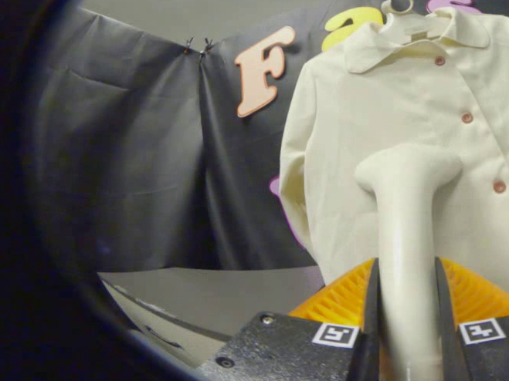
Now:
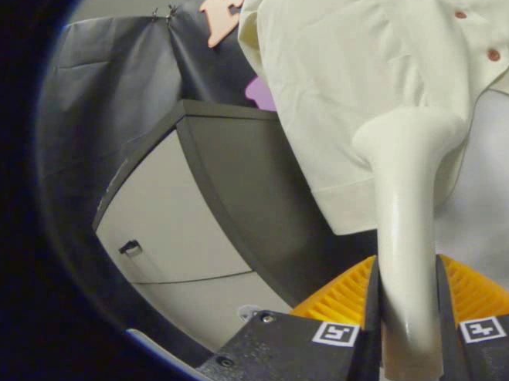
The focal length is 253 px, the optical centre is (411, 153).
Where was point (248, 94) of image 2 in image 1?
[272, 188]
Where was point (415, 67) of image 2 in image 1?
hidden
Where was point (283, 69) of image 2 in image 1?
[340, 261]
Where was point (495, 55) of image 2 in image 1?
out of view
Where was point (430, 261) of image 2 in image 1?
moved
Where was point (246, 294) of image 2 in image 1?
out of view
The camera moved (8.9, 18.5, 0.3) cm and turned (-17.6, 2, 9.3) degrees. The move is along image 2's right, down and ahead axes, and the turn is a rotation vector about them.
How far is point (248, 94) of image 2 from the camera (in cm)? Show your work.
Match in image 1: (272, 188)
Lens distortion: too large to triangulate
Depth ≈ 64.1 cm
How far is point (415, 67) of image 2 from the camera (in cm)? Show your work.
Match in image 1: hidden, so can't triangulate
Depth ≈ 26.2 cm
